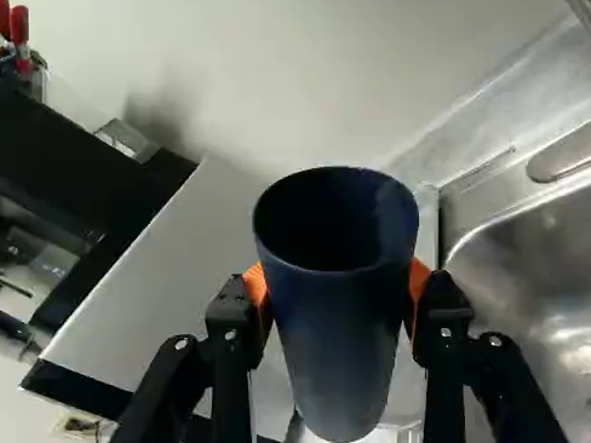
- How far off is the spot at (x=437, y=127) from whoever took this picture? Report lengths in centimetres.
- 39 cm.
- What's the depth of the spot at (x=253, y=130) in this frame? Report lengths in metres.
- 0.54 m.
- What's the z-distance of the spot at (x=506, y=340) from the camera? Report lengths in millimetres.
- 112 mm.
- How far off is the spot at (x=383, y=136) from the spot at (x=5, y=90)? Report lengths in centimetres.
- 54 cm.
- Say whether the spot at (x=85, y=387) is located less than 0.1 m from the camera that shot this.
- No.
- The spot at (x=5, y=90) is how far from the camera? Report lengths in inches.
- 17 in.
